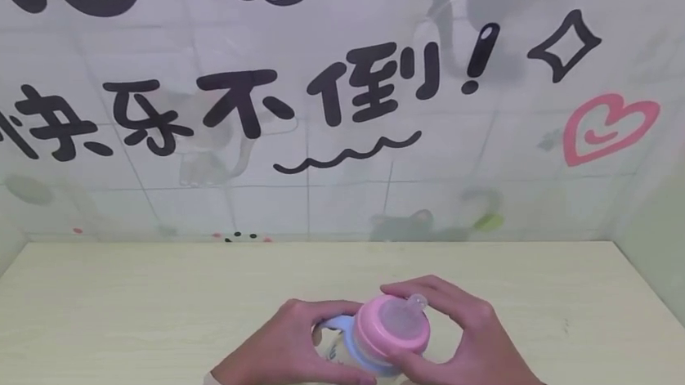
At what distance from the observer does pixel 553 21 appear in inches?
17.70

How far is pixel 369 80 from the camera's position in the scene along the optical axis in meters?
0.465

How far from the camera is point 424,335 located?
32.3cm

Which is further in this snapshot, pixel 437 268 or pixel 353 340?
pixel 437 268

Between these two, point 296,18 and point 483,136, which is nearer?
point 296,18

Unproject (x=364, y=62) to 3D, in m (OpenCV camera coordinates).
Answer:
(0.023, -0.158, 0.450)

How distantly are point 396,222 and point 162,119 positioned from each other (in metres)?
0.391

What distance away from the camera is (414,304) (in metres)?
0.313

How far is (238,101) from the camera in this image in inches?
18.39

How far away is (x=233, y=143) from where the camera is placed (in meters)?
0.511

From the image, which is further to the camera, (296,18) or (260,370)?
(296,18)

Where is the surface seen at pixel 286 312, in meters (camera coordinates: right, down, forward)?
(-0.053, 0.126, 0.359)

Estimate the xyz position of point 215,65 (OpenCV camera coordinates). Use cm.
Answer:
(-14.2, -15.6, 43.5)

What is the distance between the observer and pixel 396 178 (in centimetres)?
58.7

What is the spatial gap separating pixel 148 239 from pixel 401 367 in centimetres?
50.4

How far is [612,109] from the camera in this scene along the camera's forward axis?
1.743 feet

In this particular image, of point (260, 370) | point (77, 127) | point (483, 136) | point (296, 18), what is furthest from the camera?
point (483, 136)

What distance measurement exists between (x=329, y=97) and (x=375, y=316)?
0.286 m

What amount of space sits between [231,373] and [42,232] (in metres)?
0.485

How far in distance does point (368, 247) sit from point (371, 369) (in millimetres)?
353

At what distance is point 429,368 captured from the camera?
0.951 feet

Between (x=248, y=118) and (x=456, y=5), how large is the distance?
26.4 cm

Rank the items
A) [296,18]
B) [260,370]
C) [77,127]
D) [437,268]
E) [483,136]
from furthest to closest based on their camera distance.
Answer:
[437,268]
[483,136]
[77,127]
[296,18]
[260,370]
